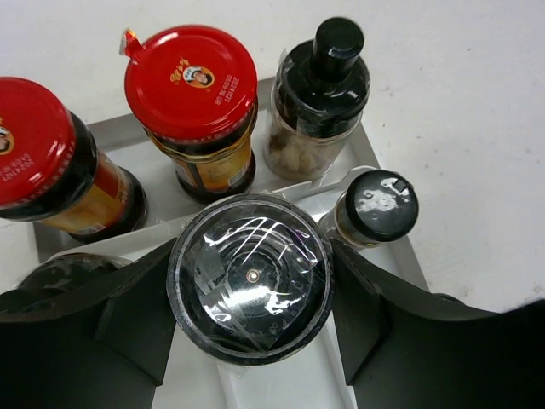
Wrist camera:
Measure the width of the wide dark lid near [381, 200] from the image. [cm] 4.0 cm.
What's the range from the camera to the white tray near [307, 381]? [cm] 25.2 cm.
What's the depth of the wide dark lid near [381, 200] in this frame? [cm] 17.9 cm.
